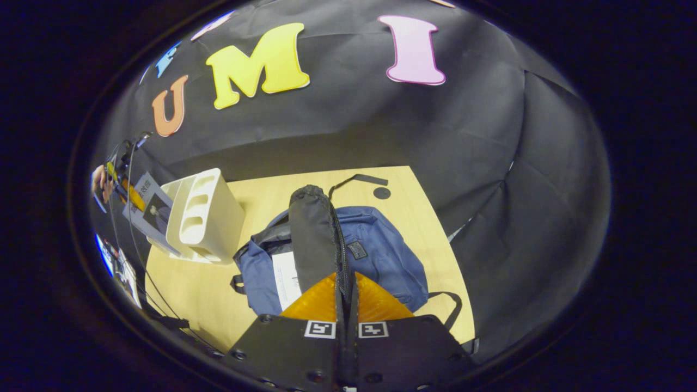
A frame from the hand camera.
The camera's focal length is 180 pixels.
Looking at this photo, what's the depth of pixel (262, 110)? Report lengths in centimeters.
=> About 43.2 cm
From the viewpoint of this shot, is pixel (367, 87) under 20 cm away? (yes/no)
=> No
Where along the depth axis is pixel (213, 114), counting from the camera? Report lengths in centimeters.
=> About 41.2 cm
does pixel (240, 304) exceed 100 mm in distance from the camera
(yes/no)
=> Yes
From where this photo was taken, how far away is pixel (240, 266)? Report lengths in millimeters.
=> About 385 mm
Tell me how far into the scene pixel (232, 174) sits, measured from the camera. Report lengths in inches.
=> About 25.3 in
